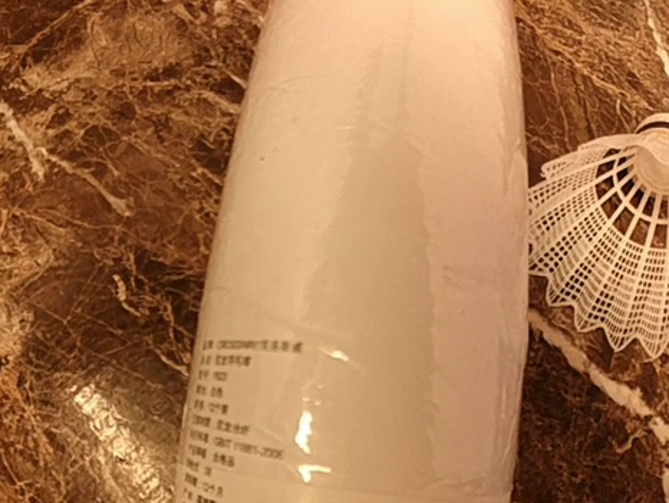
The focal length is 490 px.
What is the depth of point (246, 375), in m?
0.071
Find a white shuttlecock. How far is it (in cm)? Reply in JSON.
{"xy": [638, 243], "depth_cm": 13.7}
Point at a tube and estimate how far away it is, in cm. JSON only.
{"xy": [351, 421], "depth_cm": 6.6}
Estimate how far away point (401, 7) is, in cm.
7.9
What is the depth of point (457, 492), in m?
0.068
